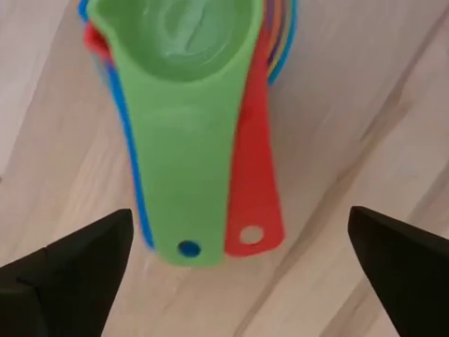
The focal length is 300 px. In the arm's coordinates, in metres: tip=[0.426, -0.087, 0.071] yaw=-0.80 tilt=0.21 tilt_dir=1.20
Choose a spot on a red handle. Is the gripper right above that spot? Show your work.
Red handle: pixel (253, 188)
Spot straight below the gripper: (243, 213)
Offset right in the picture: about 0.004 m
Offset up in the picture: about 0.010 m
Picture right, in the arm's axes = (cos(yaw), sin(yaw)) = (cos(-0.80), sin(-0.80)) = (0.697, -0.717)
Picture up, in the arm's axes = (-sin(yaw), cos(yaw)) = (0.717, 0.697)
Move = offset right * picture right + offset up * picture up = 0.004 * (0.697, -0.717) + 0.010 * (0.717, 0.697) = (0.010, 0.004) m
New position = tip + move = (0.426, -0.087) + (0.010, 0.004) = (0.436, -0.083) m
Length of the move = sqrt(0.010^2 + 0.004^2) = 0.011 m
Lined up (within 0.02 m)? 0.011 < 0.02, so yes
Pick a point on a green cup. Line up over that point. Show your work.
Green cup: pixel (186, 112)
Spot straight below the gripper: (243, 213)
Offset right in the picture: about -0.020 m
Offset up in the picture: about 0.039 m
Picture right, in the arm's axes = (cos(yaw), sin(yaw)) = (cos(-0.80), sin(-0.80)) = (0.697, -0.717)
Picture up, in the arm's axes = (-sin(yaw), cos(yaw)) = (0.717, 0.697)
Move = offset right * picture right + offset up * picture up = -0.020 * (0.697, -0.717) + 0.039 * (0.717, 0.697) = (0.014, 0.042) m
New position = tip + move = (0.426, -0.087) + (0.014, 0.042) = (0.440, -0.045) m
Length of the move = sqrt(0.014^2 + 0.042^2) = 0.044 m
Lined up to begin with (within 0.02 m)? 0.044 >= 0.02, so no
